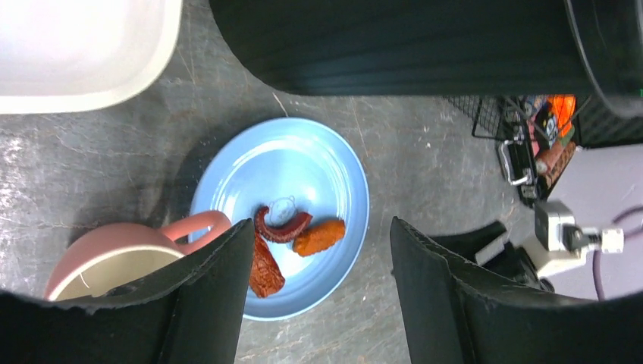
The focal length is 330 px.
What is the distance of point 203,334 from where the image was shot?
0.085 metres

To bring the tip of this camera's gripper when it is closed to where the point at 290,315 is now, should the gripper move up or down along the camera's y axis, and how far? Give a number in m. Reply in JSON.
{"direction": "down", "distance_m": 0.115}

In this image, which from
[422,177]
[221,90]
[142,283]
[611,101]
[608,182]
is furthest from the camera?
[608,182]

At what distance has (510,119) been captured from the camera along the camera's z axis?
57.3 centimetres

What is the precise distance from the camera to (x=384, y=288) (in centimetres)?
45.8

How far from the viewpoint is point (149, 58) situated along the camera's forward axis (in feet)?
0.613

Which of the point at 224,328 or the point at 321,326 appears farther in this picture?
the point at 321,326

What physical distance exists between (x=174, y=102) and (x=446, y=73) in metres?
0.213

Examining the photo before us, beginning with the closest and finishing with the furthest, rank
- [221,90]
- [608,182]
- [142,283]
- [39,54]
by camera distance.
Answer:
[142,283] → [39,54] → [221,90] → [608,182]

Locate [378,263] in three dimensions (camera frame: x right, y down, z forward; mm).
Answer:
(70, 108, 444)

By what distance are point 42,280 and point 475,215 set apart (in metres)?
0.586

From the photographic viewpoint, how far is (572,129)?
2.304 ft

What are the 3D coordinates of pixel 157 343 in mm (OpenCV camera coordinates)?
(-32, 30, 62)

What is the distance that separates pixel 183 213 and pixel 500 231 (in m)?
0.332

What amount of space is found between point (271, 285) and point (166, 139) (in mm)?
163

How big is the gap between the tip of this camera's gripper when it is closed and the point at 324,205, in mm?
221

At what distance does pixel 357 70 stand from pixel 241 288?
0.472ft

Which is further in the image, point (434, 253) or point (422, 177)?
point (422, 177)

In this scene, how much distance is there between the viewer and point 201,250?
4.00 inches

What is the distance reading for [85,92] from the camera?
6.83 inches

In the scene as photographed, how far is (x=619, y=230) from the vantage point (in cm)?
28.8

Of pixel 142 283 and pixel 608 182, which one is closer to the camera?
pixel 142 283

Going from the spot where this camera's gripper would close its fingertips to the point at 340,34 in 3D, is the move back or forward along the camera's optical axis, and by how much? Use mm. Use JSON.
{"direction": "forward", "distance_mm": 28}

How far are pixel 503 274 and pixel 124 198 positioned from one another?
13.12 inches

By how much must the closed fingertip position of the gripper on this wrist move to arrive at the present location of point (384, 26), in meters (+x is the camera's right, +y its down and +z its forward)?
(0.029, -0.092, 0.004)

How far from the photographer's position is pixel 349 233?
0.384m

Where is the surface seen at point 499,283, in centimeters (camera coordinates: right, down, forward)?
(4.0, 2.3, 7.6)
